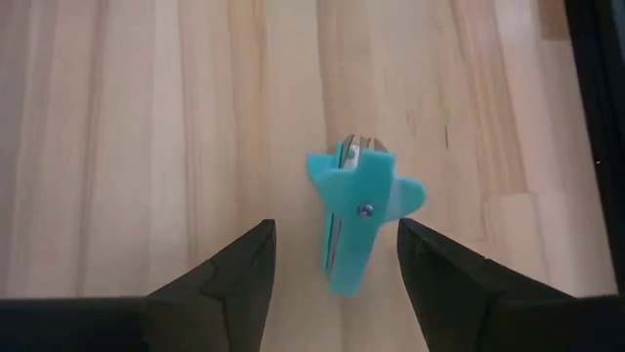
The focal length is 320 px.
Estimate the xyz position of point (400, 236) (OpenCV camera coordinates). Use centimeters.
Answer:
(2.9, 1.9, 10.1)

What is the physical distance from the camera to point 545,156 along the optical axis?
0.147 metres

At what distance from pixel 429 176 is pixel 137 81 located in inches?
4.97

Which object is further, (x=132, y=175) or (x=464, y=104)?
(x=464, y=104)

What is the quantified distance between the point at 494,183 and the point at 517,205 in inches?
0.57

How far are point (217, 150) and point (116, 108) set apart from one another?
4.1cm

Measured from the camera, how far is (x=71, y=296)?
10.9 centimetres

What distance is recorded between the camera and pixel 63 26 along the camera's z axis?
0.403 ft

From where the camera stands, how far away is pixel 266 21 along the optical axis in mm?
136

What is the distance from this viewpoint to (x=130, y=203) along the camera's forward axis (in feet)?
0.382

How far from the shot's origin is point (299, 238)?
0.407 feet

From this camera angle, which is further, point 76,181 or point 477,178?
point 477,178

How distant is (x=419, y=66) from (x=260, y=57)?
0.236 feet

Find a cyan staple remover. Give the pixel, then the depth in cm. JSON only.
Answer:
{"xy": [358, 207], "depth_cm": 9.3}

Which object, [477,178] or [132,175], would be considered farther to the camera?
[477,178]

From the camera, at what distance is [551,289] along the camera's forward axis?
61mm

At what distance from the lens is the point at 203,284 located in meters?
0.062

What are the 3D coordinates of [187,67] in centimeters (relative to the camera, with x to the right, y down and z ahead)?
(-5.0, -4.5, 12.8)
